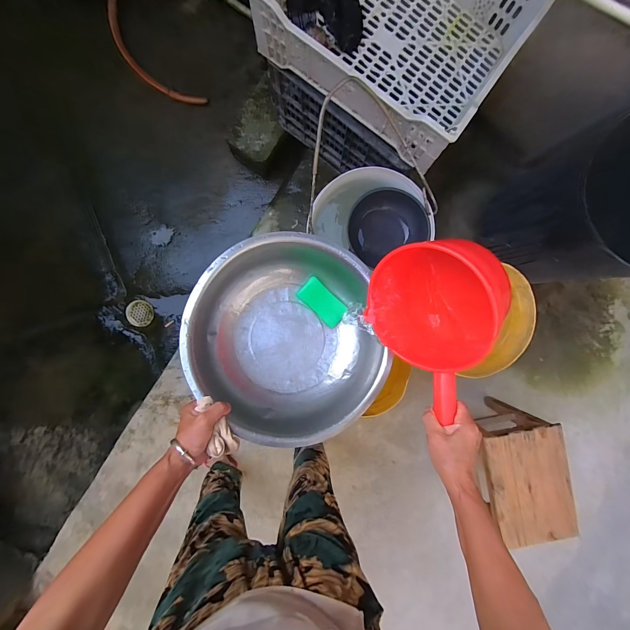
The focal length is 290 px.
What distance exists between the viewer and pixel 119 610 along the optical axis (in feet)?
3.378

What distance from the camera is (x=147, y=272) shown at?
1.251 meters

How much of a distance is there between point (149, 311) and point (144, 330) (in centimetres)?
8.7

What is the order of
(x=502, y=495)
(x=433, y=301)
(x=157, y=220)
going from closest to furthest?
1. (x=433, y=301)
2. (x=502, y=495)
3. (x=157, y=220)

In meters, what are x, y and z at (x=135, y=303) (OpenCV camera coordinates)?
(-0.765, -0.046, 1.258)

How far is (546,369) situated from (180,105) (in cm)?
176.0

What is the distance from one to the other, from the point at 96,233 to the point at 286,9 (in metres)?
1.103

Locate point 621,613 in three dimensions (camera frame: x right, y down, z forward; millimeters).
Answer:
(1241, 1211, 1133)

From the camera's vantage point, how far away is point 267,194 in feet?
4.035

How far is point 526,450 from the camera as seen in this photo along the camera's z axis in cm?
78.4

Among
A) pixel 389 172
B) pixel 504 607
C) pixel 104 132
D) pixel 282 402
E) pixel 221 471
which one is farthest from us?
pixel 104 132

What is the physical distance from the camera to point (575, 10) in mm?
683

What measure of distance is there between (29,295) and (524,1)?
1776mm

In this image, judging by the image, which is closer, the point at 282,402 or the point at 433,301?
the point at 433,301

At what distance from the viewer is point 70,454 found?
1.282 meters

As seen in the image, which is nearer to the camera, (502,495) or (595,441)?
(502,495)

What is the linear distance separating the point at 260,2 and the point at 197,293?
636 mm

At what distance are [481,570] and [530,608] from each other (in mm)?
51

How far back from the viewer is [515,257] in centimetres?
85.0

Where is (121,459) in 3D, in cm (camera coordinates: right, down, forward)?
(-72.6, 54.7, 110.4)

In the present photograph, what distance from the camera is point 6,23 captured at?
1269mm

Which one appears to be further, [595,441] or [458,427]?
[595,441]

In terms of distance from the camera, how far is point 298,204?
1071mm
